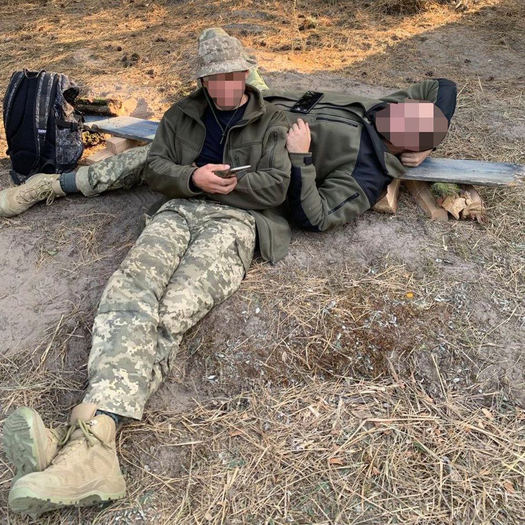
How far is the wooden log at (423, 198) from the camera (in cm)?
332.6
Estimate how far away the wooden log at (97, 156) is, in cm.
399.6
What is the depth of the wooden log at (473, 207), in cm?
321.9
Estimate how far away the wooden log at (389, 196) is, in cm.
326.8
